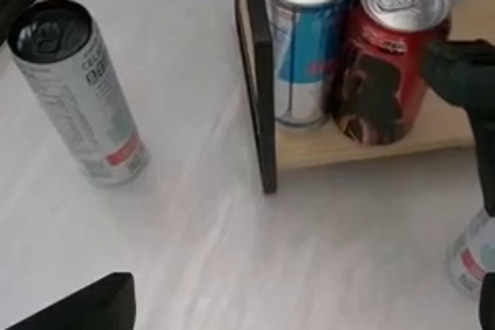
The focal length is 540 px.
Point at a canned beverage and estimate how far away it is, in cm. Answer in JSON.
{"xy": [55, 37], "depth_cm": 33.2}
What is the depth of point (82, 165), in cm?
43.2
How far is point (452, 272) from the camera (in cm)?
40.6
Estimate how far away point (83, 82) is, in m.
0.342
